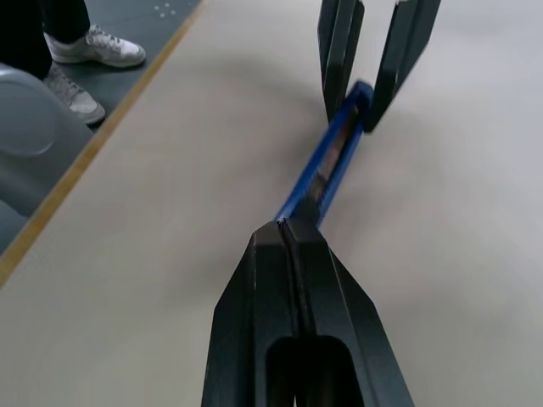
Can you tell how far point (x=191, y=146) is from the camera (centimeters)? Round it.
~14 cm
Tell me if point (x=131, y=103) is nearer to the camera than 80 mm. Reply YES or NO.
NO
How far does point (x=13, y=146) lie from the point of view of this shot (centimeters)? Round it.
~26 cm
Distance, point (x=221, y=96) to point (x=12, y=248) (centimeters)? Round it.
~10 cm
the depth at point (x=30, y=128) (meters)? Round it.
~0.26 m
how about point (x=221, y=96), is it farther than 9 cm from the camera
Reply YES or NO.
YES
